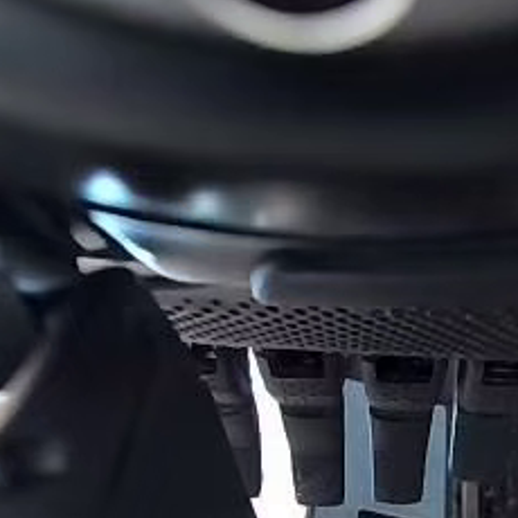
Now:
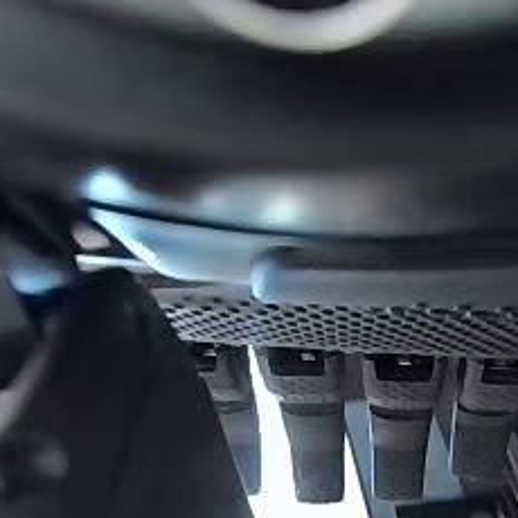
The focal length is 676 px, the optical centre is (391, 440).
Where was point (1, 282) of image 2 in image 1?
on the gripper
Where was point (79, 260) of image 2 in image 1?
on the gripper
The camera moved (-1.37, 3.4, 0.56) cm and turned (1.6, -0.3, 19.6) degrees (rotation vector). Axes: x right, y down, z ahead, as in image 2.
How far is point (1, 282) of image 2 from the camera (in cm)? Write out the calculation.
Same point in image 1: it moves with the camera, so can't triangulate
Estimated depth ≈ 4.9 cm
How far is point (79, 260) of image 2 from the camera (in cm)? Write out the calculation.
Same point in image 1: it moves with the camera, so can't triangulate
Estimated depth ≈ 5.5 cm
